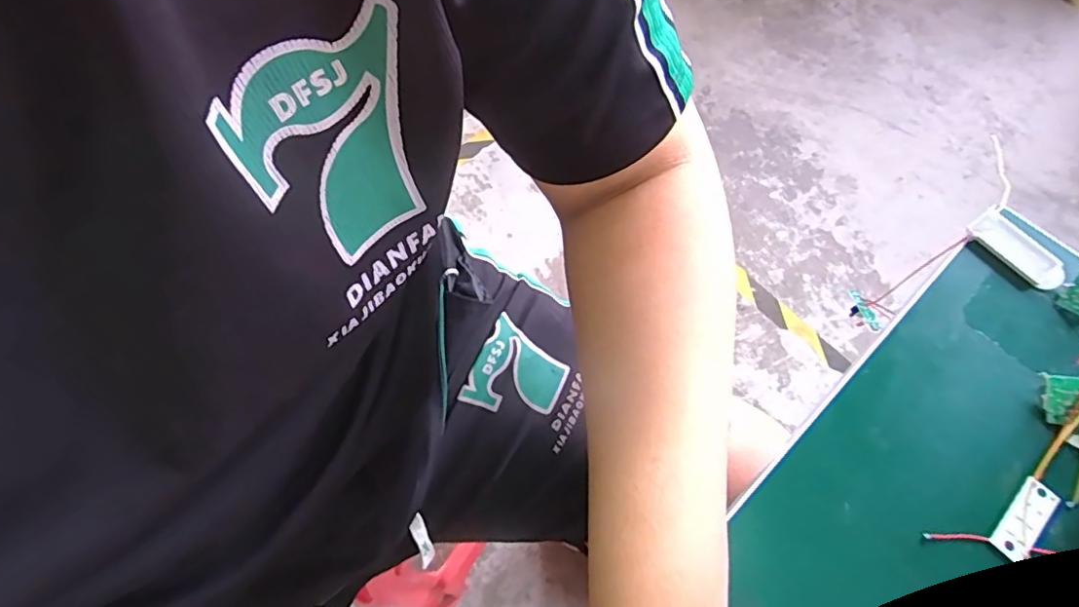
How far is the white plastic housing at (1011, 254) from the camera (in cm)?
36.8
